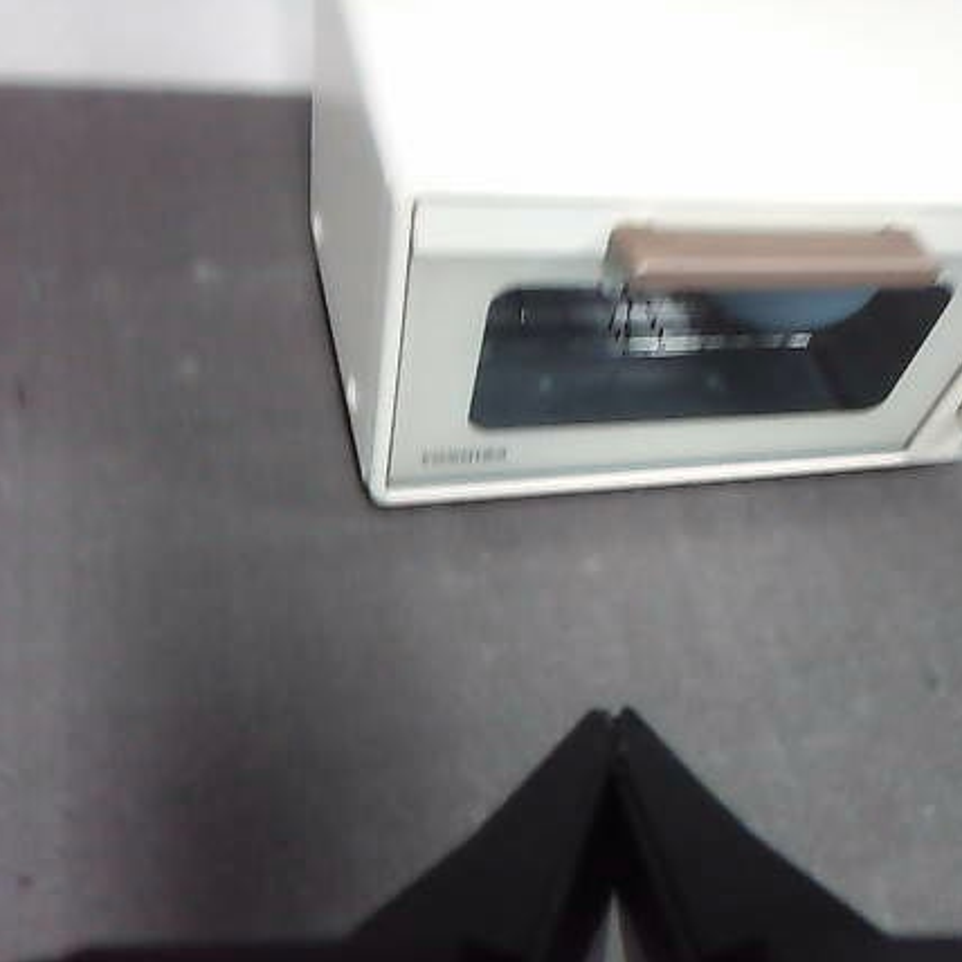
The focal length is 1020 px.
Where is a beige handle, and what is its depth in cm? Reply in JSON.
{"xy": [655, 259], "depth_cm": 36.5}
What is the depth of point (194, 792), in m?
0.404
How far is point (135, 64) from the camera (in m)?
0.634
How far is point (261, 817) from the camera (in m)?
0.404
